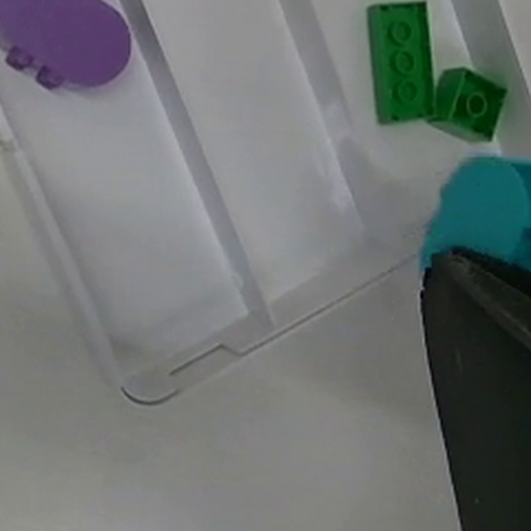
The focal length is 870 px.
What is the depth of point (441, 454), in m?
0.506
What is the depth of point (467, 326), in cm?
12.4
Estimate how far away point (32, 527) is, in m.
0.419
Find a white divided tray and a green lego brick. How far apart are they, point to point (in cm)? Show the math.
White divided tray: pixel (215, 193), depth ≈ 43.7 cm
Green lego brick: pixel (399, 27), depth ≈ 46.9 cm
Gap across the image ≈ 13.3 cm
Depth gap = 46.9 − 43.7 = 3.2 cm
Distance = √(gap across the image² + depth gap²) = √(13.3² + 3.2²) = 13.7 cm
